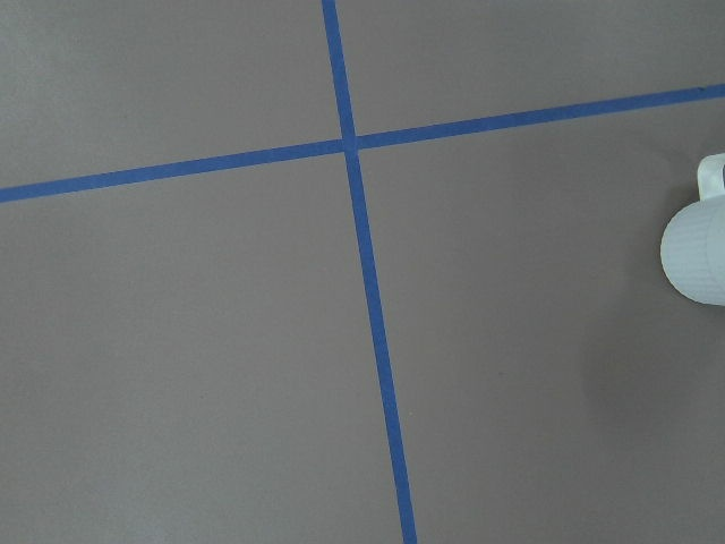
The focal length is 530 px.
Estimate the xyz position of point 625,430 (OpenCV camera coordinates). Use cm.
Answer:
(19.5, 11.5, 39.0)

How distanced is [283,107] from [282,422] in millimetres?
231

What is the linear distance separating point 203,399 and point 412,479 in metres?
0.16

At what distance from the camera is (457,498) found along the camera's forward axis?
0.39 metres

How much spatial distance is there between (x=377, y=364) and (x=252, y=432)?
0.342ft

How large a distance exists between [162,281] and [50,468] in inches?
6.26

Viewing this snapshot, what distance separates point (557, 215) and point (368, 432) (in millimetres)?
212

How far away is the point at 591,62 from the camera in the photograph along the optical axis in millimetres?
390

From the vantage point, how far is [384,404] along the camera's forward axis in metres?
0.39

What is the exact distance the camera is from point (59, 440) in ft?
1.25

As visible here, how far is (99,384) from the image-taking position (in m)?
0.38

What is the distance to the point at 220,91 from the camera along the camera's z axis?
386mm

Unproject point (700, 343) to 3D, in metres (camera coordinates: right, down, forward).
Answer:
(0.251, 0.051, 0.391)

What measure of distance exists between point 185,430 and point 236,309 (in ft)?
0.31

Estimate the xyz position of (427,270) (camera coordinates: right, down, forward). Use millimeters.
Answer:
(48, -4, 388)

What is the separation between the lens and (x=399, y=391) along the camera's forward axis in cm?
38.7

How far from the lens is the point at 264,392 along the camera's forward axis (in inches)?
15.17

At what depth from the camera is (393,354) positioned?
38.7cm
